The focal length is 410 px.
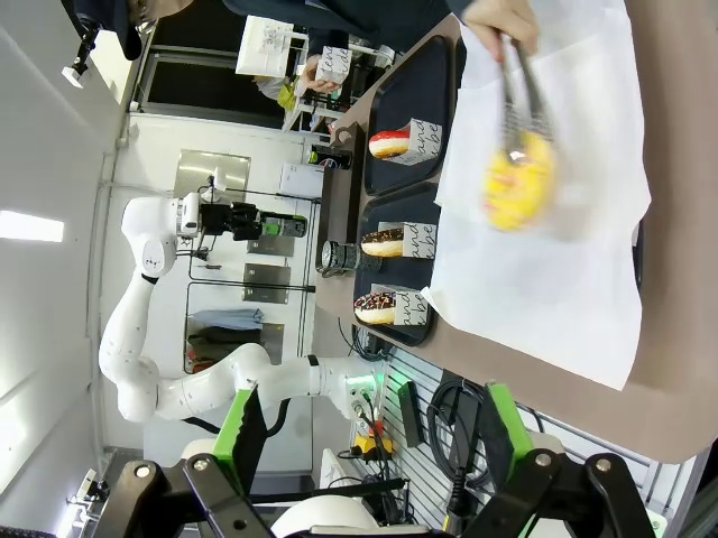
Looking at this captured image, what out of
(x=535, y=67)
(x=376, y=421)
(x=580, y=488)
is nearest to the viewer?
(x=580, y=488)

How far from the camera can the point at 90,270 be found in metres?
3.570

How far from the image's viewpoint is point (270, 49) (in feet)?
10.005

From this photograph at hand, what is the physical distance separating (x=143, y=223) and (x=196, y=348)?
3879mm

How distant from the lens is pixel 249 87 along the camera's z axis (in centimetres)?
428.4

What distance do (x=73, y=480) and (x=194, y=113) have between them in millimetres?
4115

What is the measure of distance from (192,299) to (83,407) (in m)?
1.726

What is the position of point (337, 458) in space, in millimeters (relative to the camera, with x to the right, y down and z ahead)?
(-72, 575, 1194)

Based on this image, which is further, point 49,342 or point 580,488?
point 49,342

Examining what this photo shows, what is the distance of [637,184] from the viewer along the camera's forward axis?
0.271 m

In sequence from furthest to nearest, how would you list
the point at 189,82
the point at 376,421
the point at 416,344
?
1. the point at 189,82
2. the point at 376,421
3. the point at 416,344

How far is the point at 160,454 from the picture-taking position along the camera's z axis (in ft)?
12.594

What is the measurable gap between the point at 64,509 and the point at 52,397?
1.095 m

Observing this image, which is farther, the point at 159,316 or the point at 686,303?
the point at 159,316

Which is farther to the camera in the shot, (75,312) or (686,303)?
(75,312)

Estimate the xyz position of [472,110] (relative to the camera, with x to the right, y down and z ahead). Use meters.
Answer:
(0.146, -0.216, 0.483)

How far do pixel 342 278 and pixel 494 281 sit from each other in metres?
0.613

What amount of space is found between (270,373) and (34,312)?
2.773 meters

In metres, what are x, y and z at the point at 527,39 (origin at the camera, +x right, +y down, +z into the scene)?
(0.183, -0.258, 0.363)

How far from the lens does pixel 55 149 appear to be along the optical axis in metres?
2.571

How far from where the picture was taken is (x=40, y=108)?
2204 mm

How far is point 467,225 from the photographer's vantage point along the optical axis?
481mm

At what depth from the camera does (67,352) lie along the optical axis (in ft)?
10.076
